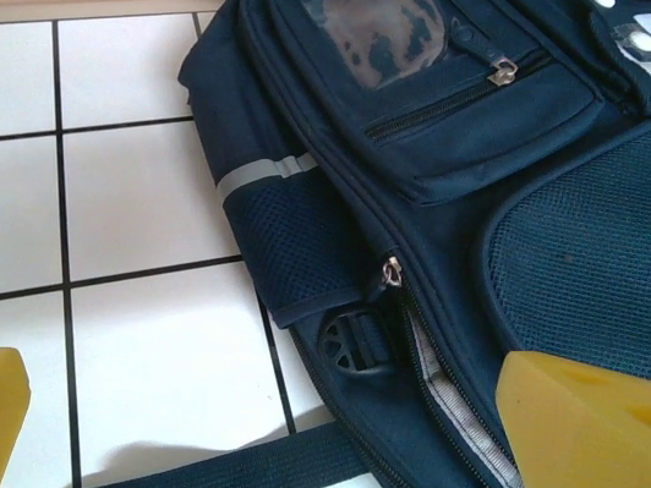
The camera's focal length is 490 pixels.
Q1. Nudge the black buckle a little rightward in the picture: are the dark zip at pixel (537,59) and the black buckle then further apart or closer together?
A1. Closer together

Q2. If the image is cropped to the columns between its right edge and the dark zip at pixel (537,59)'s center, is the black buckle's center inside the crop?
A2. No

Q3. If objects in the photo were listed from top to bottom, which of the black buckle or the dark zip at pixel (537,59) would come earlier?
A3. The dark zip

